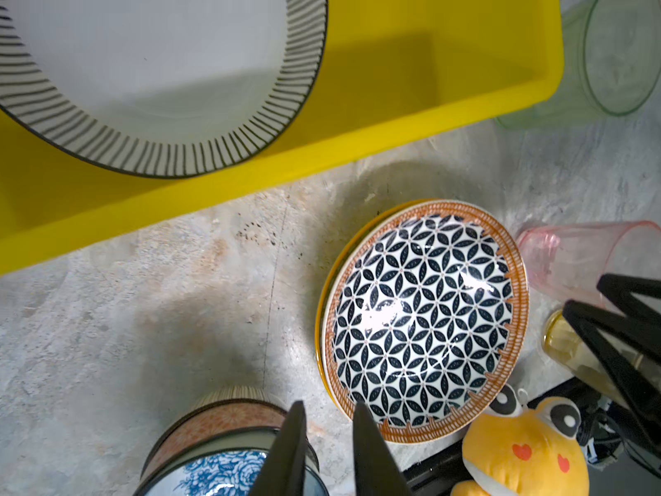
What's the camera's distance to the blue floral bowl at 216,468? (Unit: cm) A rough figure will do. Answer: 15 centimeters, roughly.
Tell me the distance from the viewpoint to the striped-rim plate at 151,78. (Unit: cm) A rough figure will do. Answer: 18 centimeters from the camera.
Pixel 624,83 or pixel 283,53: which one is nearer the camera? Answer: It looks like pixel 283,53 is nearer.
